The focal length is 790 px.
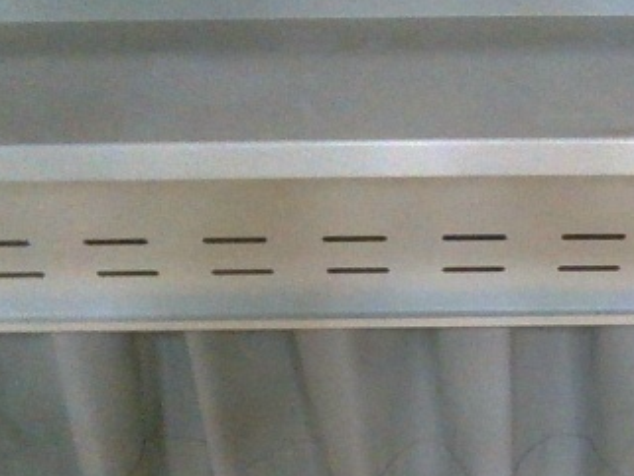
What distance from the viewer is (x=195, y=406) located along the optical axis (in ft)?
2.492

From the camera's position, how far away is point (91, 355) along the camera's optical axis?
2.299 feet

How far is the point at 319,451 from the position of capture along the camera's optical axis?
0.780m

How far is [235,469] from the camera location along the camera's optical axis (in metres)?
0.747

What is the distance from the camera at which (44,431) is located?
31.53 inches

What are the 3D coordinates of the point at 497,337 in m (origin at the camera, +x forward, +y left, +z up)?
(0.643, -0.151, -0.083)

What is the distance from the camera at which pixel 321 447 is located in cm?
77.8

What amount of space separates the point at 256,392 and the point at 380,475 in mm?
144

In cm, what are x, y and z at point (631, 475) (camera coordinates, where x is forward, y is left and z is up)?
(67.8, -29.1, -21.9)

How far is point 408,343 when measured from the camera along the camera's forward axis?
2.306ft

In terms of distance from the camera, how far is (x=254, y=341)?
717mm

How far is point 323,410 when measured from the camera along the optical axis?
698 millimetres

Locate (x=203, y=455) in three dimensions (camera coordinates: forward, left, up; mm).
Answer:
(788, 113, -218)
